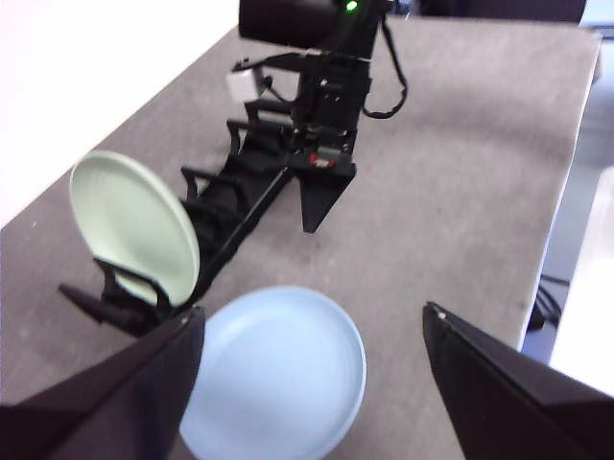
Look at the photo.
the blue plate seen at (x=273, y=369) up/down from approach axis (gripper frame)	0.230 m down
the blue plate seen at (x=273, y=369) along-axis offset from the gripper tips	0.278 m
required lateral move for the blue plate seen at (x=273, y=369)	left
